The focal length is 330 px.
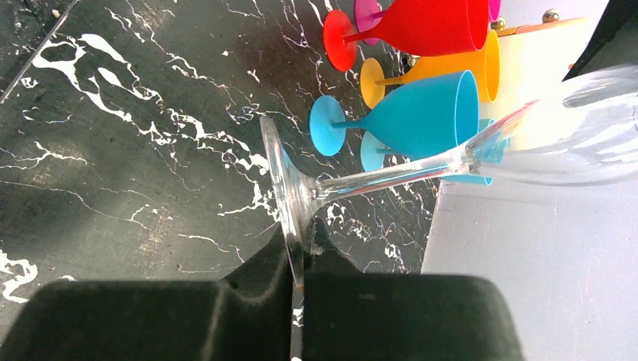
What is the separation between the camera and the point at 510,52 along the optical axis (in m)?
0.454

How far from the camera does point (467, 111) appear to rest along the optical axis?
1.107ft

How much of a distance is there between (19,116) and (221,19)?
0.542 feet

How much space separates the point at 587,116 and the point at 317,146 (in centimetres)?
28.2

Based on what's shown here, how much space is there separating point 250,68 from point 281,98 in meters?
0.047

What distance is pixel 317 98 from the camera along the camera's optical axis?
0.389m

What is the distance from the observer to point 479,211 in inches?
28.35

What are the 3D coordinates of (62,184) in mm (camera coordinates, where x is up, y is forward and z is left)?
(0, 196, 156)

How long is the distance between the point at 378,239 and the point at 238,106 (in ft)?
1.106

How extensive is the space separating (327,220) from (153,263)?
0.726ft

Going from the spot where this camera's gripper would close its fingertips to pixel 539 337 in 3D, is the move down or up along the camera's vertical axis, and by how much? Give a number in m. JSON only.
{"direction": "down", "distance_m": 0.254}

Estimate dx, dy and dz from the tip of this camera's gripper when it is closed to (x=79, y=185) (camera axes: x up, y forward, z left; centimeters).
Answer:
(1.7, 5.4, 14.3)

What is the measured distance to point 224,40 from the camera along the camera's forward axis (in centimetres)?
28.2

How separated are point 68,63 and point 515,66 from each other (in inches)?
20.18

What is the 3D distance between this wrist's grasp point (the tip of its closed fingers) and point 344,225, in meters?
0.307

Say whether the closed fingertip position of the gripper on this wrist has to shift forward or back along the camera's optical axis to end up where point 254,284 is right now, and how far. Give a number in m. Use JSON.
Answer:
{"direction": "back", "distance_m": 0.110}

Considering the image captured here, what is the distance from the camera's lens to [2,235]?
0.177m

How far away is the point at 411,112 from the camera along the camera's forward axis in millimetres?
299

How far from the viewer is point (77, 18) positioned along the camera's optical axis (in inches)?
7.79

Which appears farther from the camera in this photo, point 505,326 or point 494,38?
point 494,38

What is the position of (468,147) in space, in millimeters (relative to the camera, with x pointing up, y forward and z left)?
(16, 142, -65)

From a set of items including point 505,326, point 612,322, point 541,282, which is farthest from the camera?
point 541,282

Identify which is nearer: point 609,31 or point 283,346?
point 283,346

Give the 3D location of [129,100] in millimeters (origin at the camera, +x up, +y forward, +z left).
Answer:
(58, 224, 131)

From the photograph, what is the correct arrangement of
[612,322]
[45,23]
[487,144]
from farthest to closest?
1. [612,322]
2. [45,23]
3. [487,144]

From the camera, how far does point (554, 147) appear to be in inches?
5.21
